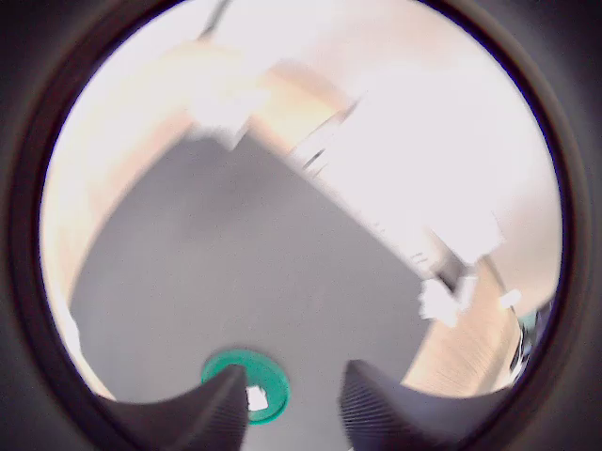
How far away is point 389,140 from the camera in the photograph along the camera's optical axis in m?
0.325

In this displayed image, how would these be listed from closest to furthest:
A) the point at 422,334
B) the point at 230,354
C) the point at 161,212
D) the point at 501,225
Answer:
the point at 230,354 < the point at 161,212 < the point at 422,334 < the point at 501,225

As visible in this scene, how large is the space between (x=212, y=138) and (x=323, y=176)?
5.97 inches

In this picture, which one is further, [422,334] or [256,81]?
[256,81]

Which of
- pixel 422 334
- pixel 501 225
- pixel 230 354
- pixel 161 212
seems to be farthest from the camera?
pixel 501 225

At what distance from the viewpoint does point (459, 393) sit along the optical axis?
26.0 centimetres

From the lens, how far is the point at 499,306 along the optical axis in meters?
0.365

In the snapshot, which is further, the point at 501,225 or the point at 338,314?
the point at 501,225

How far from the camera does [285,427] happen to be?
0.195 metres

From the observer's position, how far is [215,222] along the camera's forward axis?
261mm

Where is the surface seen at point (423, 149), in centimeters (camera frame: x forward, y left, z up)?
(31.3, -16.5, 11.5)

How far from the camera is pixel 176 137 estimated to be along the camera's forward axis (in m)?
0.280

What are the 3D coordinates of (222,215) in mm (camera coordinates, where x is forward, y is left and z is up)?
(266, 84, 18)

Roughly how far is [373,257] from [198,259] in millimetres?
195

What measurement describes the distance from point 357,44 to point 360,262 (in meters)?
0.314

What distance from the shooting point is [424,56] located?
0.230 metres

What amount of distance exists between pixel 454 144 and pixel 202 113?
1.181ft

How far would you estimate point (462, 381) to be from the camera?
271 mm

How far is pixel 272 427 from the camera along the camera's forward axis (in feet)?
0.628

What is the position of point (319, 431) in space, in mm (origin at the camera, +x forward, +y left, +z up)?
(200, -17, -223)

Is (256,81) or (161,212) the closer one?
(161,212)

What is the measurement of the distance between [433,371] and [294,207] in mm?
297

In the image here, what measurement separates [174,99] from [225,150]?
0.152m
